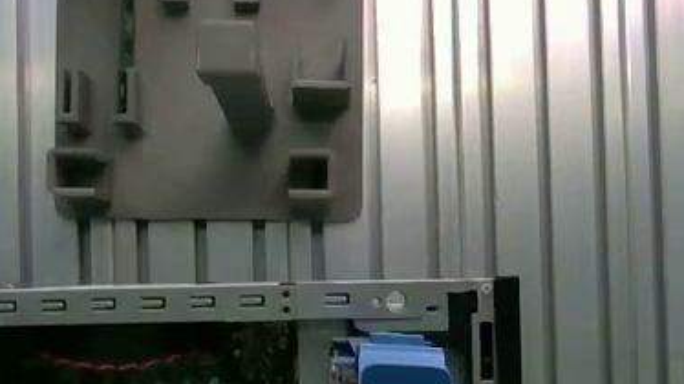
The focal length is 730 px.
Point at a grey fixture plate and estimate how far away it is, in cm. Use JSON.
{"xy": [211, 75], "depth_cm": 35.6}
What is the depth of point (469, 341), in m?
0.332
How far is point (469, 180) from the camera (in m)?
0.502
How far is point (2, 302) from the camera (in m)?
0.318
